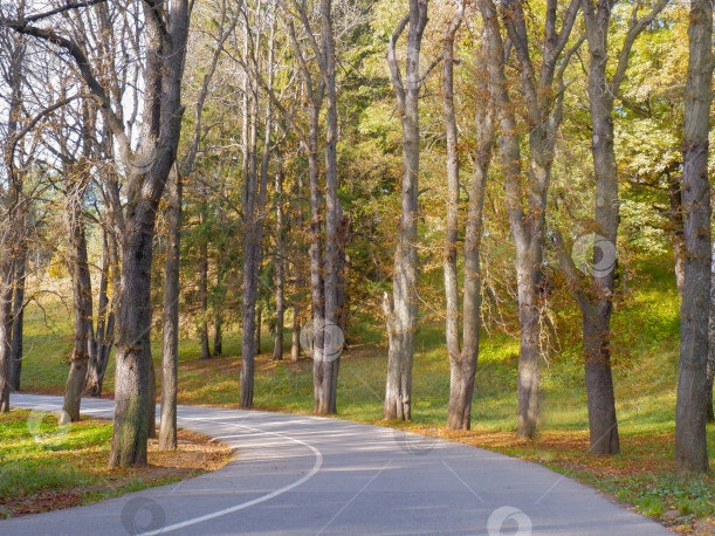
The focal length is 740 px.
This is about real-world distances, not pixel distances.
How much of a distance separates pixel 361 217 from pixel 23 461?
2373 cm

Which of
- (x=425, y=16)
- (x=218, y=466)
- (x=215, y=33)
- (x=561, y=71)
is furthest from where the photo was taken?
(x=215, y=33)

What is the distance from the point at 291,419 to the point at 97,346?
15045mm

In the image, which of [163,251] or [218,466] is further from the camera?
[163,251]

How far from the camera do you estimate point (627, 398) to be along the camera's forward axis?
92.4ft

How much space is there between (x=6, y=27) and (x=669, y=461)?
13018mm

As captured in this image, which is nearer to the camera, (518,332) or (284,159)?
(518,332)

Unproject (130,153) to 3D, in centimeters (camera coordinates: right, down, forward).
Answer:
(-369, -186, 1218)

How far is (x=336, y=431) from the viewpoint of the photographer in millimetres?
19102

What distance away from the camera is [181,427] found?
20581 millimetres

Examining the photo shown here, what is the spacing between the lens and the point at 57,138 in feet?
55.4

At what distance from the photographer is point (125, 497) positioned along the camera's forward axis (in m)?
9.22

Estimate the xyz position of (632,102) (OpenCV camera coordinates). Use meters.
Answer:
(11.46, -6.91, 30.34)

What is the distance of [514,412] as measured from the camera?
26286mm

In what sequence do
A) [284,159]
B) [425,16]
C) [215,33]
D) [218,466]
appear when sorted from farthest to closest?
1. [284,159]
2. [215,33]
3. [425,16]
4. [218,466]

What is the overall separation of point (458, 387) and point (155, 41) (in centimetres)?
1168

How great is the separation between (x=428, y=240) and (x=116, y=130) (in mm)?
17643

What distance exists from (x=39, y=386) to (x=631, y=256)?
1344 inches

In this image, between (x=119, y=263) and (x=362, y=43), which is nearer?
(x=119, y=263)

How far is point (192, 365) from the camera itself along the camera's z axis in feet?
137

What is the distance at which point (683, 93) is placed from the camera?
11963 millimetres

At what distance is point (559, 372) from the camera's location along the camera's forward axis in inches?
1298

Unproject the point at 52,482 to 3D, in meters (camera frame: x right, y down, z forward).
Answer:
(-3.98, 2.80, 9.82)
